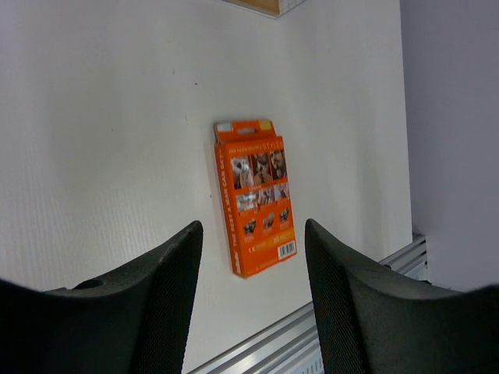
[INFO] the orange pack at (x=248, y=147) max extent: 20 cm
